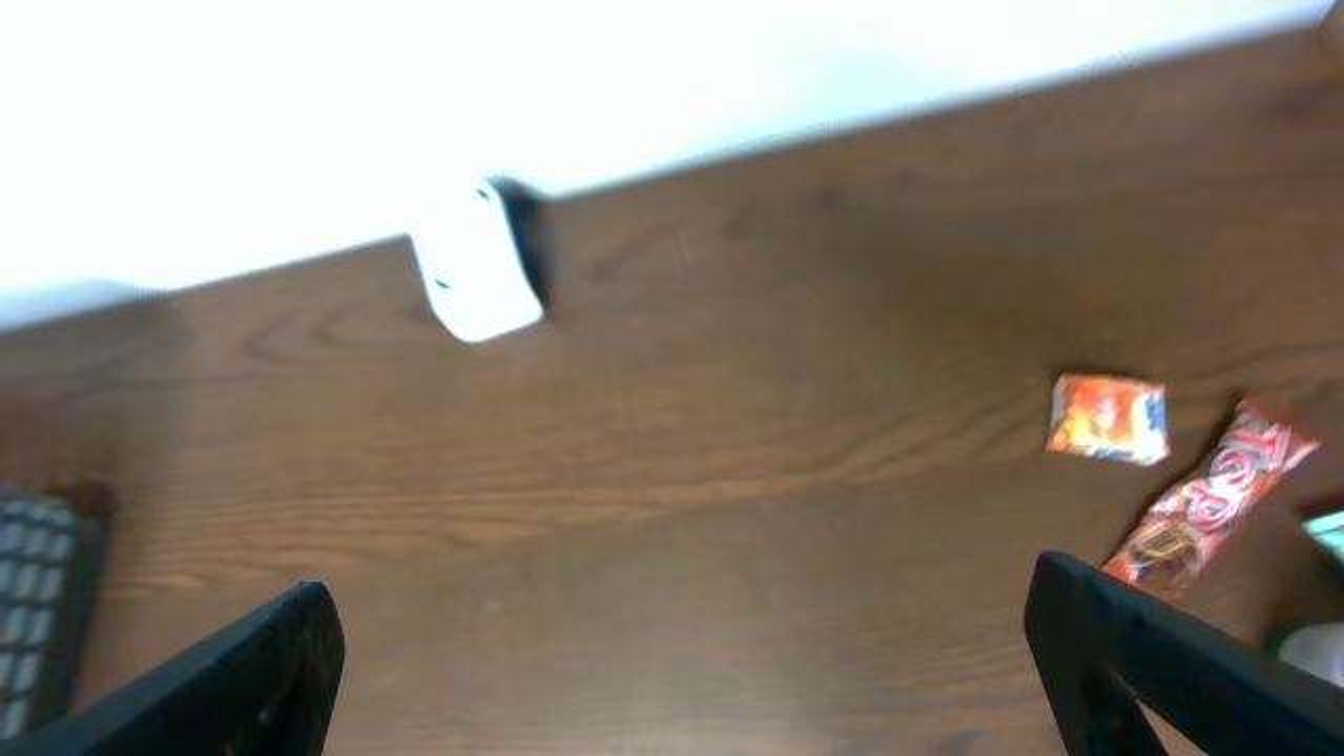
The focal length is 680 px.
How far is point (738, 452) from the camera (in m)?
0.574
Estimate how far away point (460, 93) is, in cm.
56.2
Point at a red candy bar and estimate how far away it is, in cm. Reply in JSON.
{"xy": [1214, 494], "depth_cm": 47.0}
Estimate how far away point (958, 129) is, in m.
0.645
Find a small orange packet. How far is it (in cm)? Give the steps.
Pixel: (1109, 416)
Endpoints: (1106, 458), (1117, 377)
Apparent span = √((1117 − 1106)² + (458 − 377)²) = 82 px
Physical span ≈ 6.0 cm
Depth = focal length × physical span / apparent span = 680 × 6.0 / 82 = 49.8 cm
